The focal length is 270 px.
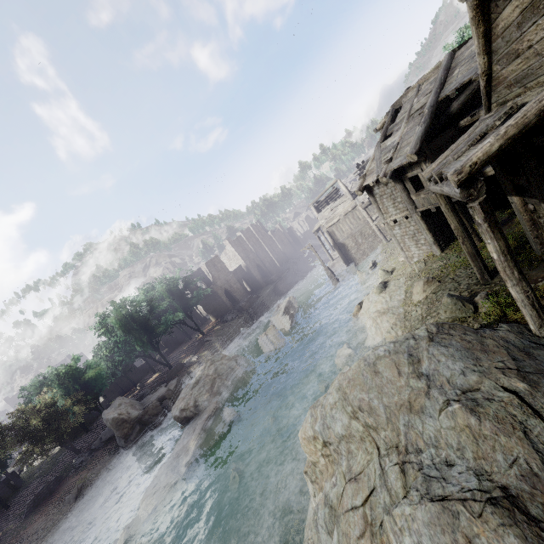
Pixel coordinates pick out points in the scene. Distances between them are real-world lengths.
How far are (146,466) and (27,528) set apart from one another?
9.10m

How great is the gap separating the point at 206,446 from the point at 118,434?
37.8 feet

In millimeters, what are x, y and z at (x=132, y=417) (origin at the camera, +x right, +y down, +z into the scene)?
(-12860, 13407, 25016)

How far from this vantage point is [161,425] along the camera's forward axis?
25.7 m

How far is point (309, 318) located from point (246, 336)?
1219cm

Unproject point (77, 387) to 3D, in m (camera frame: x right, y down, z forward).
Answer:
(-20.66, 12.25, 28.94)

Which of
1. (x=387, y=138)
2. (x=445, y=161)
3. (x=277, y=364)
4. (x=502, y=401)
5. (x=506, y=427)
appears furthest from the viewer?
(x=277, y=364)

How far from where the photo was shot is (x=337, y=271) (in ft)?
112

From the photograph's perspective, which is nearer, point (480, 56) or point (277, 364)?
point (480, 56)

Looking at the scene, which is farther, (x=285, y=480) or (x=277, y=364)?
(x=277, y=364)

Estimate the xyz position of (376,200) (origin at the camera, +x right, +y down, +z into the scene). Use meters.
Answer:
(6.96, -4.76, 18.03)

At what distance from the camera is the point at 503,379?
18.9ft

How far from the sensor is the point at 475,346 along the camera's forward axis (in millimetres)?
6961

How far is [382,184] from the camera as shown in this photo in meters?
16.9

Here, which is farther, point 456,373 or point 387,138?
point 387,138

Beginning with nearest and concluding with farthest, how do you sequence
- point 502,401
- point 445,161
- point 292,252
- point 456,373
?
point 502,401, point 456,373, point 445,161, point 292,252

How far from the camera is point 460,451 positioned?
5.04 metres

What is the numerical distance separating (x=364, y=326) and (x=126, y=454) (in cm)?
2294

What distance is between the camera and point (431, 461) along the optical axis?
204 inches

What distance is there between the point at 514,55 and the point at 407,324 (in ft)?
34.9

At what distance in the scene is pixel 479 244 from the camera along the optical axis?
45.6ft

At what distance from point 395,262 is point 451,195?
1571cm

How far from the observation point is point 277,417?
16359 mm
